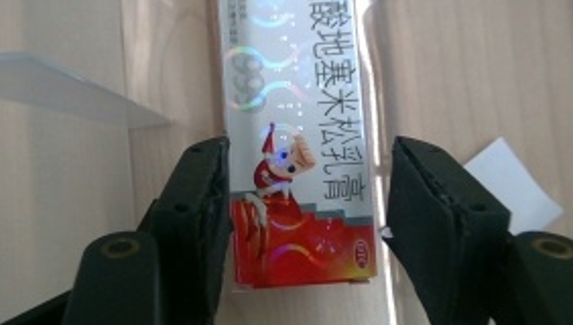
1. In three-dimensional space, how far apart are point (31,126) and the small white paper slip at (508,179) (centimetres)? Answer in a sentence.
It's about 16.4cm.
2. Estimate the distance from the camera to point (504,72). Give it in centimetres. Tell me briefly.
Close to 15.3cm.
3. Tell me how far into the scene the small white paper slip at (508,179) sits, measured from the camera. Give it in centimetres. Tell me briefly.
Around 15.1cm.
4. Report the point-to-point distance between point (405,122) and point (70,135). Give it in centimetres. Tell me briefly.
Approximately 11.5cm.
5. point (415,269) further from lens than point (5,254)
No
